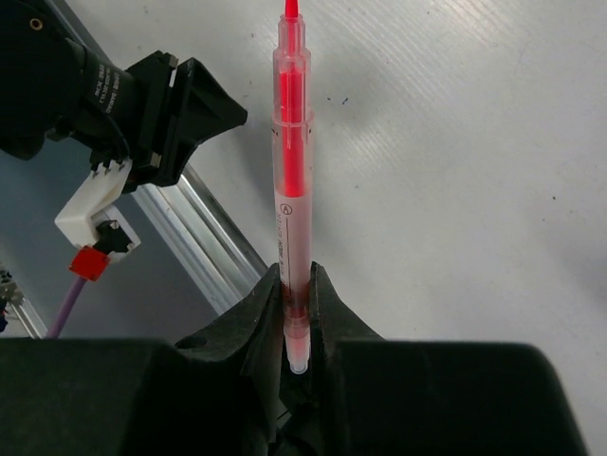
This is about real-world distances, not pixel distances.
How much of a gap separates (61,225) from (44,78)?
0.351ft

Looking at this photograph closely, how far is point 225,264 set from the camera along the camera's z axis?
1.413 ft

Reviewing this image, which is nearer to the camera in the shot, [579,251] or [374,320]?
[579,251]

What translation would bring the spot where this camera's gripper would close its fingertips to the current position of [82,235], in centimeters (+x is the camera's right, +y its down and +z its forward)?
(-14.7, -1.3, 9.7)

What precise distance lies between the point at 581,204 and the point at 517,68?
104 mm

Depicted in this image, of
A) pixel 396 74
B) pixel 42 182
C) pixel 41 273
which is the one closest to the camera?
pixel 396 74

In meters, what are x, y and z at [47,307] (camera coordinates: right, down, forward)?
(-0.483, 0.149, 0.678)

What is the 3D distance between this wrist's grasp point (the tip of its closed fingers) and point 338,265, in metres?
0.214

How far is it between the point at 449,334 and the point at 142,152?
0.283 m

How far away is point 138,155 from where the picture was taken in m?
0.252

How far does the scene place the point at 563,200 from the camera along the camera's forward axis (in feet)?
0.852

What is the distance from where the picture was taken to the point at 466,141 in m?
0.281

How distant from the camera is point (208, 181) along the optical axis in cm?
41.7

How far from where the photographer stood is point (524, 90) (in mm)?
257

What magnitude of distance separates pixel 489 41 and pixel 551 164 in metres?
0.097

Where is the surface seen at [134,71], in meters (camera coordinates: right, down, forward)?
(-0.130, -0.113, 0.271)

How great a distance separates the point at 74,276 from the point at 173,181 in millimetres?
460

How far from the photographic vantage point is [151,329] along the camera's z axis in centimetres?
53.4

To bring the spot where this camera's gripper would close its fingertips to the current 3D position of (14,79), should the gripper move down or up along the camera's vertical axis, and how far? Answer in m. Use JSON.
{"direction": "up", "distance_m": 0.088}

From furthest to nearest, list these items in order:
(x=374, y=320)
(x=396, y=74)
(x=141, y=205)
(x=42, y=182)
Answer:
(x=42, y=182), (x=141, y=205), (x=374, y=320), (x=396, y=74)

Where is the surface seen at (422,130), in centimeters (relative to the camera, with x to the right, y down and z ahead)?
(8.9, -7.6, 29.5)

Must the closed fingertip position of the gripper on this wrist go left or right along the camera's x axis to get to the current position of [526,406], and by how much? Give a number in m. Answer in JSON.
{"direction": "right", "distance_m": 0.023}

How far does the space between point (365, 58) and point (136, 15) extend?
0.286 meters

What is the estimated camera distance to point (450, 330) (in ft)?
1.050

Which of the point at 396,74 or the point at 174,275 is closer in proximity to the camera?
the point at 396,74

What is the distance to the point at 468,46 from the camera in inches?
10.52
